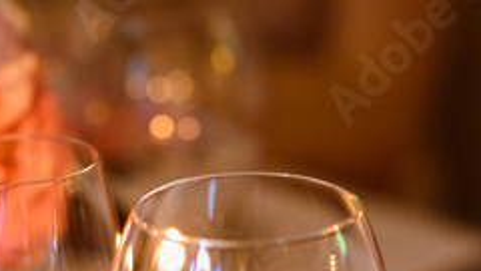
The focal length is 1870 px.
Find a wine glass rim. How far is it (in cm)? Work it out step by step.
Pixel: (259, 239)
Edge pixels: (131, 209), (363, 207)
Apparent span = sqrt((363 - 131)**2 + (209 - 207)**2) = 232 px
Physical span ~ 8.8 cm
Distance = focal length * physical span / apparent span = 1870 * 8.8 / 232 = 70.9 cm
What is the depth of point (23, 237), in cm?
78.5
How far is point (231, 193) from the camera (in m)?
0.75
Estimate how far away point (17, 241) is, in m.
0.79
